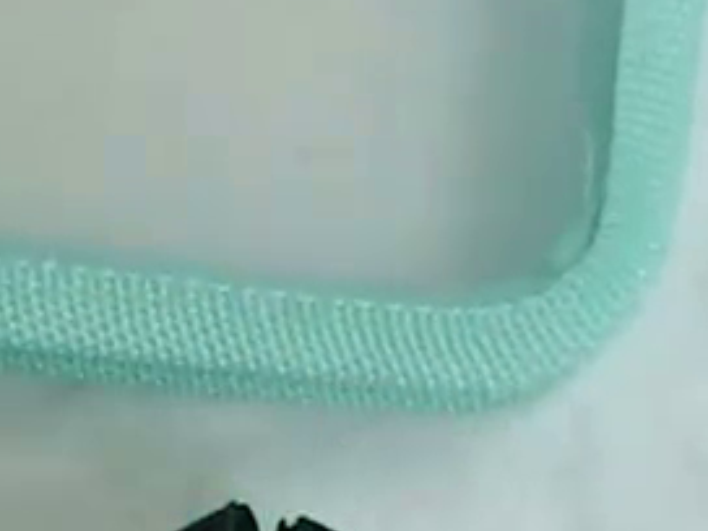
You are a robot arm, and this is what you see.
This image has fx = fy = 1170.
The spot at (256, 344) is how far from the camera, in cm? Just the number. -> 15.1
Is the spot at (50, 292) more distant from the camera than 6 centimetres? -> Yes
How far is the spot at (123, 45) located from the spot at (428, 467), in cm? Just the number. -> 7.4
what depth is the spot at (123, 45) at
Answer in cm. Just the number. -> 17.1
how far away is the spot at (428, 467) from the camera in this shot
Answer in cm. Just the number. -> 16.1
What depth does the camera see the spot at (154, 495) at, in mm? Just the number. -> 157
